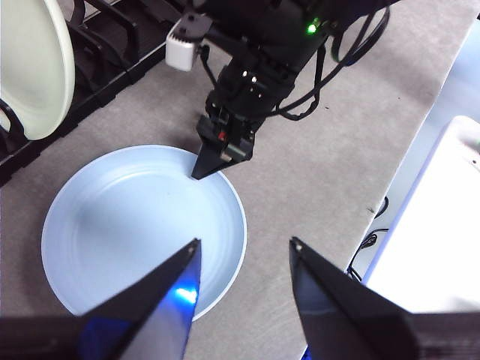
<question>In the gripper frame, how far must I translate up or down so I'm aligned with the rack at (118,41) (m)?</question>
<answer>Approximately 0.085 m up.</answer>
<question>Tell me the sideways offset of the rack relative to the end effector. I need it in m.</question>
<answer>0.175 m to the left to line up with the rack.</answer>
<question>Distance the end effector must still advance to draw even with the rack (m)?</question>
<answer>Still 0.402 m.</answer>
